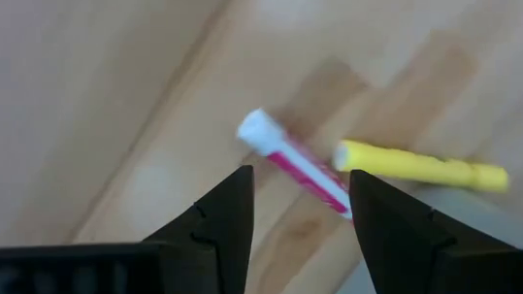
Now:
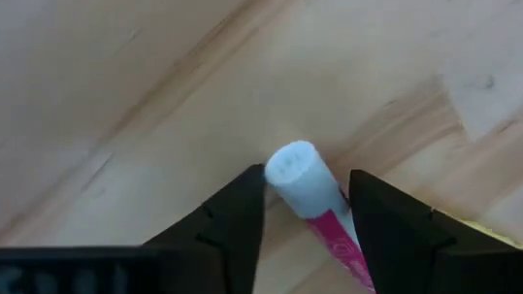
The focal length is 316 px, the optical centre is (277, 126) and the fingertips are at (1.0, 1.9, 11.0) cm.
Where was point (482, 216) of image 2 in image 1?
[412, 146]
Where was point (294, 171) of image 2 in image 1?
[256, 130]
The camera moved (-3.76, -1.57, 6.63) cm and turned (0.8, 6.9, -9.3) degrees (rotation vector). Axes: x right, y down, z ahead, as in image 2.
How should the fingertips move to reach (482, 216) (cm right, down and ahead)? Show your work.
In image 1: (412, 146)
Lens distortion: small
Corrected for the turn = (412, 146) rotated by (-0.8, -6.9, 9.3) degrees = (364, 167)
Shift in x = 364 - 482 = -118 px
Pixels from centre = 364 - 277 = 87 px
Depth = (focal length * move right - pixels from centre * move ahead) / shift = (316 * (-3.76) - 87 * 6.63) / (-118) = (-1188.16 - 576.81) / (-118) = -1764.97 / (-118) = 15.0 cm
Right of the camera: about 9.9 cm
Down from the camera: about 4.3 cm
Offset = (right, down, depth) - fingertips = (9.9, 4.3, 15.0) - (1.0, 1.9, 11.0) = (8.9, 2.4, 4.0) cm
Between the fingers? no
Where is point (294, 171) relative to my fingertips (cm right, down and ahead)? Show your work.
In image 1: (256, 130)
Lens distortion: small
Corrected for the turn = (256, 130) rotated by (-0.8, -6.9, 9.3) degrees = (217, 128)
Shift in x = 217 - 294 = -77 px
Pixels from centre = 217 - 277 = -60 px
Depth = (focal length * move right - pixels from centre * move ahead) / shift = (316 * (-3.76) - (-60) * 6.63) / (-77) = (-1188.16 - (-397.8)) / (-77) = -790.36 / (-77) = 10.3 cm
Right of the camera = (x - centre x) * depth / focal length = (294 - 277) * 10.3 / 316 = 0.6 cm
Down from the camera = (y - centre y) * depth / focal length = (171 - 126) * 10.3 / 316 = 1.5 cm
Offset = (right, down, depth) - fingertips = (0.6, 1.5, 10.3) - (1.0, 1.9, 11.0) = (-0.4, -0.4, -0.7) cm
Between the fingers? yes
